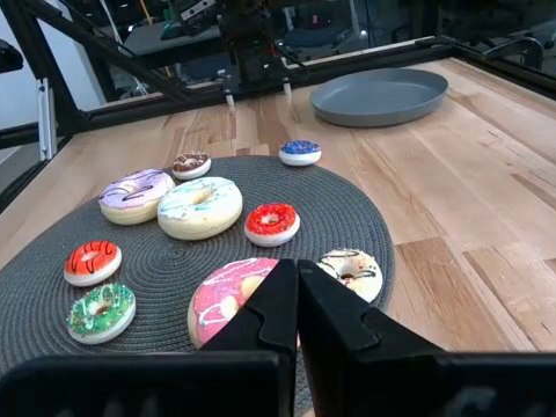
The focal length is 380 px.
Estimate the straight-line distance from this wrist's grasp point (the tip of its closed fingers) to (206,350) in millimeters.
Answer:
55

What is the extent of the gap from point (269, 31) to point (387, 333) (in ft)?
2.227

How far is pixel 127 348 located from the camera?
26.4cm

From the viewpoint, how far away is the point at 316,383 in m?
0.081

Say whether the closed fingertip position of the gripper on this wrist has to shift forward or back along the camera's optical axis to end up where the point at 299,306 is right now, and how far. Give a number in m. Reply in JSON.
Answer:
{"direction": "back", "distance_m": 0.026}

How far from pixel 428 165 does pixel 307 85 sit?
1.197 ft

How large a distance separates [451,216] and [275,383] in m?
0.329

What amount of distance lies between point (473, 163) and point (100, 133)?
60.4cm

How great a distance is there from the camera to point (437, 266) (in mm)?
284

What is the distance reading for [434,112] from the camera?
507mm

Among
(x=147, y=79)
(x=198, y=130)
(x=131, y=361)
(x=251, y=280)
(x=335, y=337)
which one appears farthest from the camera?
(x=147, y=79)

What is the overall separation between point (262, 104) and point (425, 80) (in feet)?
0.852

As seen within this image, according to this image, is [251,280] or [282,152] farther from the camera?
[282,152]

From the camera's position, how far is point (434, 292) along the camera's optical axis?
265 mm

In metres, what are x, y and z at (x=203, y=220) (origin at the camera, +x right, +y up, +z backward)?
(-0.067, -0.011, -0.340)

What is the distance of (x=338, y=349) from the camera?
6.5 centimetres

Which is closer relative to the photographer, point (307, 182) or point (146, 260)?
point (146, 260)

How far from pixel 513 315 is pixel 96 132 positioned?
2.268ft

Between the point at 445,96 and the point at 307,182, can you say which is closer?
the point at 307,182

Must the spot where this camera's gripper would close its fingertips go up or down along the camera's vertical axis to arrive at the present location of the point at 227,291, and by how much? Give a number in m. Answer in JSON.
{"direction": "down", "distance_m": 0.037}

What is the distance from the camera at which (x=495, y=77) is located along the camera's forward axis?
574mm

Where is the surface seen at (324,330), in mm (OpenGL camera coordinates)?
(9, -24, -73)

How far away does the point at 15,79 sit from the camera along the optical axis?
2656 millimetres

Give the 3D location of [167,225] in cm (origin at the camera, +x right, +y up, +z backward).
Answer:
(-10.3, -1.6, -34.8)

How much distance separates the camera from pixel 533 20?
3.316 metres

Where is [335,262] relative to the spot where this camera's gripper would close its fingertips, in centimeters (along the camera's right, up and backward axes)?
(3.4, -2.0, -16.7)

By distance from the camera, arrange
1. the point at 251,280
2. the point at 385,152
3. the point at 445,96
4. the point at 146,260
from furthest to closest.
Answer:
1. the point at 445,96
2. the point at 385,152
3. the point at 146,260
4. the point at 251,280
